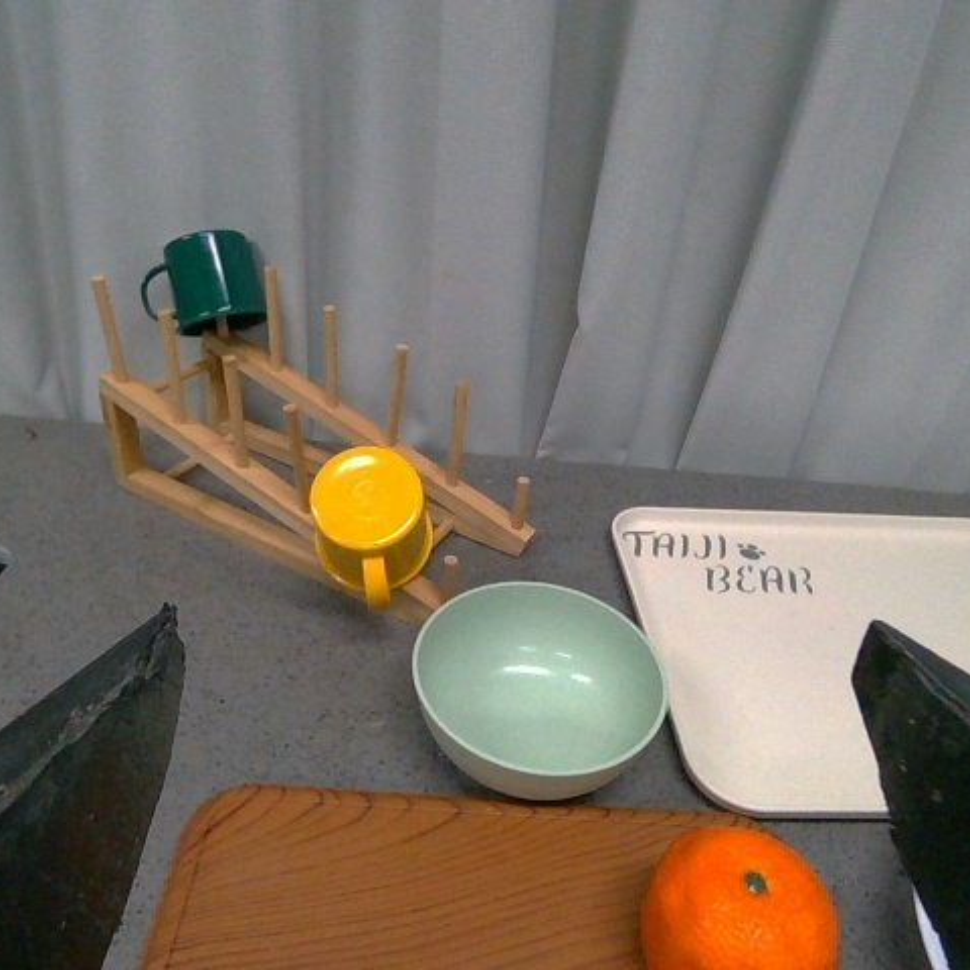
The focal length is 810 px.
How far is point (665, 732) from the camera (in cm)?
47.2
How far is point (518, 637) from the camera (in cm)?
48.6
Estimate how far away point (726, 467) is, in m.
0.719
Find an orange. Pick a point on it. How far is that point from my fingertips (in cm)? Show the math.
Where the fingertips would meet: pixel (519, 643), depth: about 10.2 cm
Orange: pixel (736, 900), depth: about 30.6 cm
Forward = object depth - fingertip depth = 30.6 - 10.2 = 20.4 cm
Right of the fingertips: about 10.4 cm
Down from the fingertips: about 13.6 cm
Straight-line distance = sqrt(forward^2 + right^2 + down^2) = sqrt(20.4^2 + 10.4^2 + 13.6^2) = 26.6 cm
